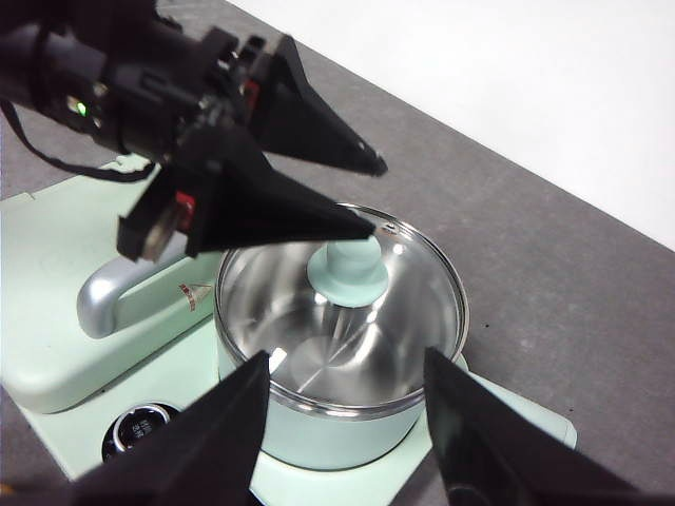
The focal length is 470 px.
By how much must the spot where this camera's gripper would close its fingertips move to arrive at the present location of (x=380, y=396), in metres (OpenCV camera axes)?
(0.023, 0.070, 0.202)

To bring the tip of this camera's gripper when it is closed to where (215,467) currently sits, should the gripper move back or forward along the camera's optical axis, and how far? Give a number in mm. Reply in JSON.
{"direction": "back", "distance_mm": 39}

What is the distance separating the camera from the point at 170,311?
0.334m

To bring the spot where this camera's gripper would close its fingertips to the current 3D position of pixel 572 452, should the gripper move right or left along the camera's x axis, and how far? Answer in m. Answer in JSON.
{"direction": "right", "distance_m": 0.035}

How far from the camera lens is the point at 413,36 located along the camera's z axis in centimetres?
71.3

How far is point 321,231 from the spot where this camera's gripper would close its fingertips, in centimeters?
9.5

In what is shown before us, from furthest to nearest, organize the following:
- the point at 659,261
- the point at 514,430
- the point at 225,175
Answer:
the point at 659,261 → the point at 225,175 → the point at 514,430

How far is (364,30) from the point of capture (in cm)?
76.3

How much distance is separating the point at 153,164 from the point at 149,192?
0.142m

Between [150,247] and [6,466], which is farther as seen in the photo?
[6,466]

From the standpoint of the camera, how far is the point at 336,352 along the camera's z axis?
1.173 ft

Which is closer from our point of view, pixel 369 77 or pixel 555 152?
pixel 555 152

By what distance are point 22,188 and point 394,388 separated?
449 mm

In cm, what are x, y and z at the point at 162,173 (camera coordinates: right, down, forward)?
(-7.5, -3.2, 19.5)

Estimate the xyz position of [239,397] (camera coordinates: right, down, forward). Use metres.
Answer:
(-0.021, 0.029, 0.095)

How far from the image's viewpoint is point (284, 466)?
12.00 inches

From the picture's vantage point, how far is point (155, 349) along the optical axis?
1.111 ft

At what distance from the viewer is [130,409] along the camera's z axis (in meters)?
0.293

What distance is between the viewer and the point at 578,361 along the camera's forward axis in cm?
47.1

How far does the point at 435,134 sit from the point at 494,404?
26.48 inches

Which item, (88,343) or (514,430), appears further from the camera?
(88,343)

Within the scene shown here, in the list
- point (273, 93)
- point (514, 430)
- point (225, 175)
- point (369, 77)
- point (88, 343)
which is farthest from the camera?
point (369, 77)

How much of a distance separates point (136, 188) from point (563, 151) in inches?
21.24

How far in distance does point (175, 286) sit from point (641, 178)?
1.873 ft

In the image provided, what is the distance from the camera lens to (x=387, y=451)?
0.321m

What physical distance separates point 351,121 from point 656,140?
39.2 cm

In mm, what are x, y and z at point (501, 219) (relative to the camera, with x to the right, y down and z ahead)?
(198, -40, 604)
